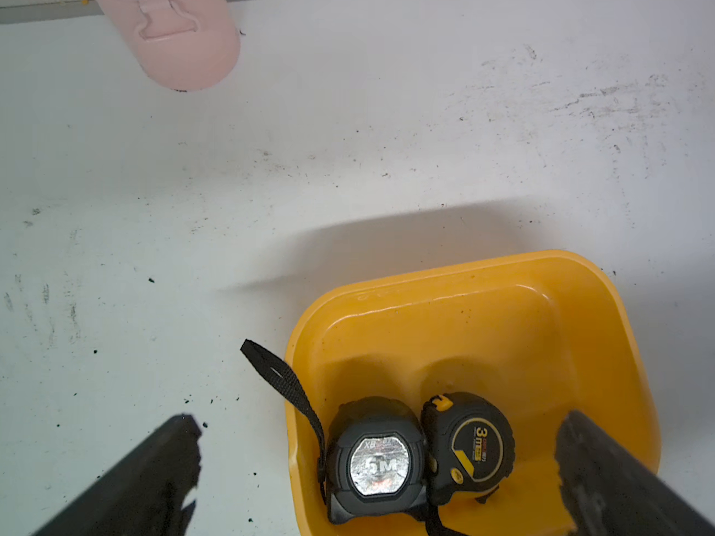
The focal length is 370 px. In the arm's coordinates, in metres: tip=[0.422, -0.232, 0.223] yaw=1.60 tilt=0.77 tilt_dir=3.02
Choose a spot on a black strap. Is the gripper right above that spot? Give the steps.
Black strap: at (272, 368)
Where the gripper would land: (342, 369)
Offset right in the image ≈ -0.046 m
Offset up in the image ≈ 0.005 m
Image right, in the arm's axes = (cos(yaw), sin(yaw)) = (cos(1.60), sin(1.60)) = (-0.029, 1.000)
Image up, in the arm's axes = (-sin(yaw), cos(yaw)) = (-1.000, -0.029)
Move = offset right * image right + offset up * image up = -0.046 * (-0.029, 1.000) + 0.005 * (-1.000, -0.029) = (-0.004, -0.046) m
Goal = tip + move = (0.422, -0.232) + (-0.004, -0.046) = (0.418, -0.278) m
Distance to move = sqrt((-0.004)^2 + (-0.046)^2) = 0.046 m
Lined up (within 0.02 m)? 0.046 >= 0.02, so no
